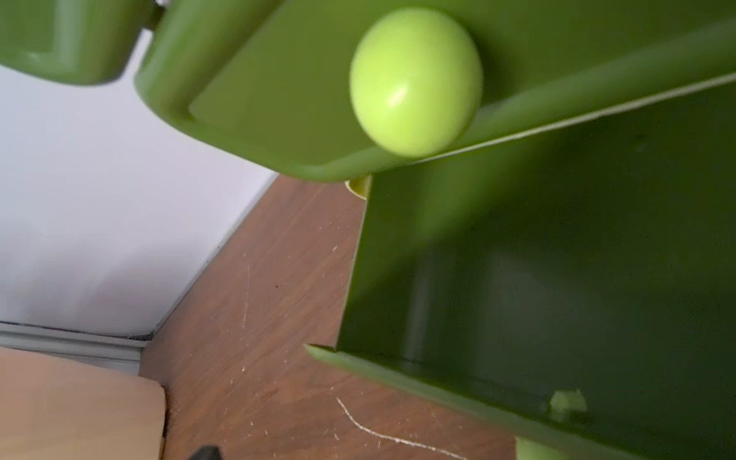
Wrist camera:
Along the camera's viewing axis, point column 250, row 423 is 356mm out.
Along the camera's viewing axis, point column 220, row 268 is 549mm out.
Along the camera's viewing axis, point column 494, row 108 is 90mm out.
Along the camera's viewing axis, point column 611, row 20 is 66mm out.
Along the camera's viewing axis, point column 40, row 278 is 573mm out.
